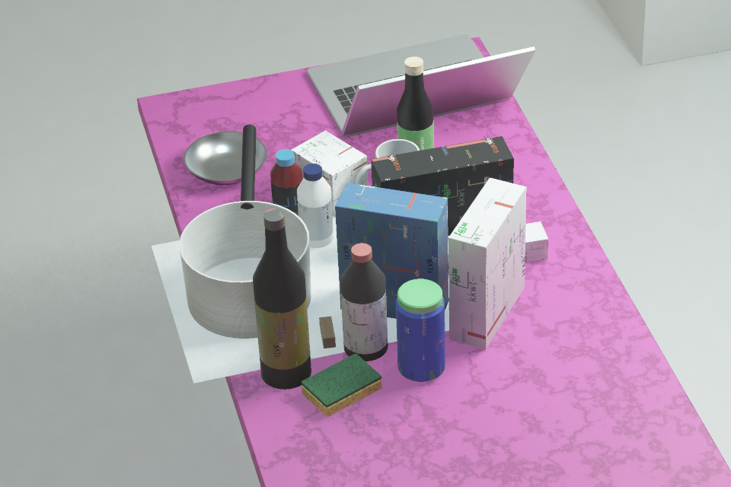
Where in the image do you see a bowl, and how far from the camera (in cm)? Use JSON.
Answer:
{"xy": [220, 157], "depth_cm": 353.9}

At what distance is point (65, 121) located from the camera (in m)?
4.882

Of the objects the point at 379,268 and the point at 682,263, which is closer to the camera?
the point at 379,268

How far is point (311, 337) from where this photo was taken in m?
3.176

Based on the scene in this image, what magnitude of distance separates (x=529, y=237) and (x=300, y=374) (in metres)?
0.458

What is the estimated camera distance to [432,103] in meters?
3.554

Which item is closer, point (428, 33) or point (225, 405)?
point (225, 405)

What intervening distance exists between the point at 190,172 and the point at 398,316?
0.599 m

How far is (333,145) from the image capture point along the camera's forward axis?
3414 mm

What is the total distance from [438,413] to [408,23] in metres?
2.267

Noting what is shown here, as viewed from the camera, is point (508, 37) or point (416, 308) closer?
point (416, 308)

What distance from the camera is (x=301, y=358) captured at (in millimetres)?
3062

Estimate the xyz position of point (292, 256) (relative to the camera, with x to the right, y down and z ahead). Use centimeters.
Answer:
(-10.5, 1.9, 297.4)

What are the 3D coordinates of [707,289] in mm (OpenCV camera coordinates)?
(715, 96, 4331)

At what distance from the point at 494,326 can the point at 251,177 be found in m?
0.464

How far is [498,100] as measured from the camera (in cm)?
363.8

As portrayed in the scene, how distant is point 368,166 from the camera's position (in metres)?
3.353

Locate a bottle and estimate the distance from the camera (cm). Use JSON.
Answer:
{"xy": [316, 206], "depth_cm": 329.2}

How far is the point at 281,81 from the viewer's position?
372.0 centimetres
